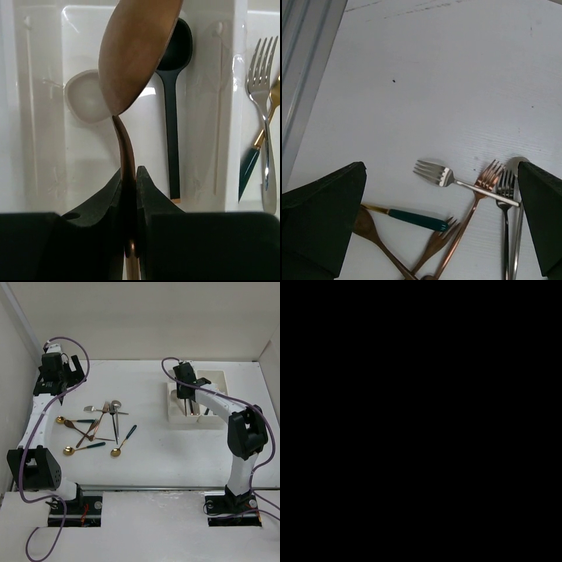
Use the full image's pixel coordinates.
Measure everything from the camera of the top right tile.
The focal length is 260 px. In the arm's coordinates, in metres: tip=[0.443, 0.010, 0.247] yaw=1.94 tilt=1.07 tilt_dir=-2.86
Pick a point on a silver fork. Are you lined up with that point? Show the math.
Silver fork: at (442, 176)
Where the gripper would land if lowered straight down: (420, 178)
Gap right in the picture ~ 0.031 m
Gap up in the picture ~ 0.003 m
Picture right, in the arm's axes = (cos(yaw), sin(yaw)) = (cos(1.94), sin(1.94)) = (-0.361, 0.933)
Picture up, in the arm's axes = (-sin(yaw), cos(yaw)) = (-0.933, -0.361)
Move = gap right * picture right + gap up * picture up = 0.031 * (-0.361, 0.933) + 0.003 * (-0.933, -0.361) = (-0.014, 0.028) m
New position = tip + move = (0.443, 0.010) + (-0.014, 0.028) = (0.429, 0.038) m
Length of the move = sqrt((-0.014)**2 + 0.028**2) = 0.031 m
Lined up (within 0.02 m)? 0.031 >= 0.02, so no
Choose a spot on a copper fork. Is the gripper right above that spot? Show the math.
Copper fork: at (487, 178)
Where the gripper would land if lowered straight down: (420, 178)
Gap right in the picture ~ 0.098 m
Gap up in the picture ~ -0.001 m
Picture right, in the arm's axes = (cos(yaw), sin(yaw)) = (cos(1.94), sin(1.94)) = (-0.361, 0.933)
Picture up, in the arm's axes = (-sin(yaw), cos(yaw)) = (-0.933, -0.361)
Move = gap right * picture right + gap up * picture up = 0.098 * (-0.361, 0.933) + (-0.001) * (-0.933, -0.361) = (-0.034, 0.092) m
New position = tip + move = (0.443, 0.010) + (-0.034, 0.092) = (0.409, 0.102) m
Length of the move = sqrt((-0.034)**2 + 0.092**2) = 0.098 m
Lined up (within 0.02 m)? 0.098 >= 0.02, so no
